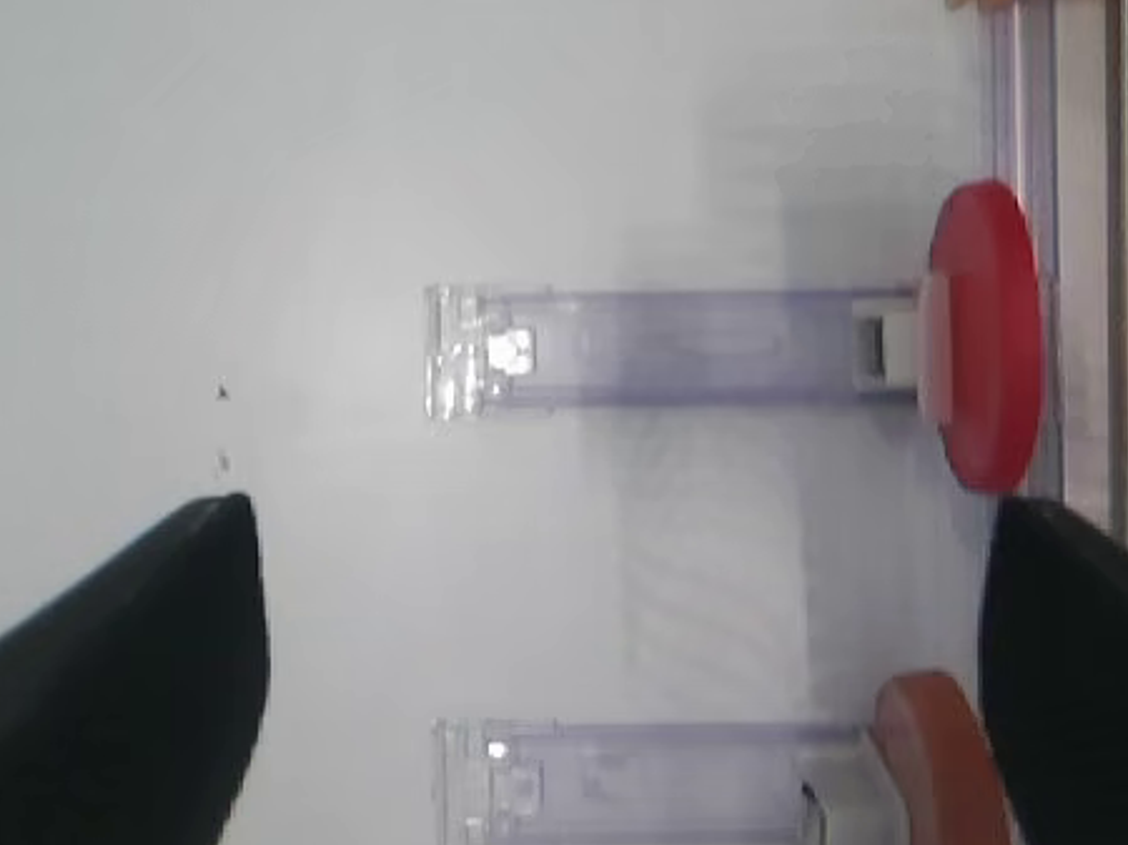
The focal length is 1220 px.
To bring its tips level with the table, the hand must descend 24.6 cm.
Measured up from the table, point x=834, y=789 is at 3.0 cm.
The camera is 36.7 cm above the table.
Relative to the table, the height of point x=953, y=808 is 8.6 cm.
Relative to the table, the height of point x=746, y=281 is 0.0 cm.
